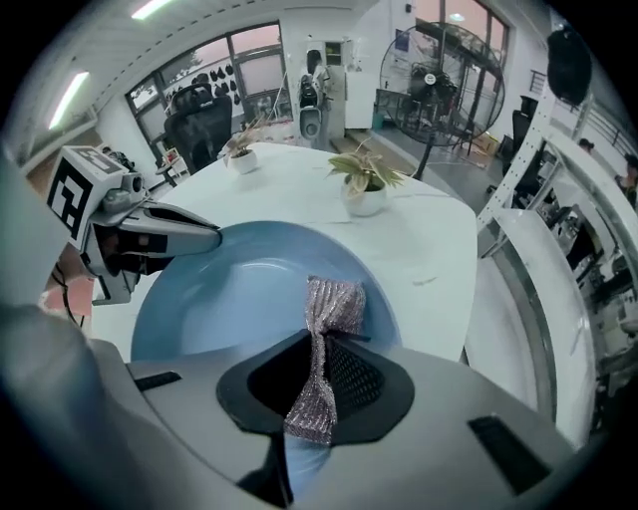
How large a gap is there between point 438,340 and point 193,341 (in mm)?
247

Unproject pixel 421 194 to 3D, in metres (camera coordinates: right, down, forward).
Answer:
(0.183, -0.113, 0.230)

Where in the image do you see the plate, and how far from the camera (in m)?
(229,290), 0.149 m

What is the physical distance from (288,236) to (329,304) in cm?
8.5

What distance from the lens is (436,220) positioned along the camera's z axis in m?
0.193

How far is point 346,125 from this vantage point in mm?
2150

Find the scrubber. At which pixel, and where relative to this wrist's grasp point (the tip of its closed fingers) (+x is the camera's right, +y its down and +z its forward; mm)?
(317, 351), offset (5, 15, -8)

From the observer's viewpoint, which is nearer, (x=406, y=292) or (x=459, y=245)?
(x=406, y=292)

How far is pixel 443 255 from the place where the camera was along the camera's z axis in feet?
0.524

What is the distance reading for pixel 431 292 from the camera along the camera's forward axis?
0.137 m

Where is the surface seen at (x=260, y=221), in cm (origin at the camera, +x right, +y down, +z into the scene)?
(-6.5, -3.9, 15.6)

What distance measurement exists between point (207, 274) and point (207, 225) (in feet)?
0.191

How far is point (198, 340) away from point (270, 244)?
5.19 inches

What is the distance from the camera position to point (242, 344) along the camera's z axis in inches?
4.66

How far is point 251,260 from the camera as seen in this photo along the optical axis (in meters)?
0.166

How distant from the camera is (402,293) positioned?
0.457 feet

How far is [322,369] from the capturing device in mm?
96

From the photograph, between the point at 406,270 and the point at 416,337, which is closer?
the point at 416,337

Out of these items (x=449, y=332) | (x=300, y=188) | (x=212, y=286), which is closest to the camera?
(x=449, y=332)
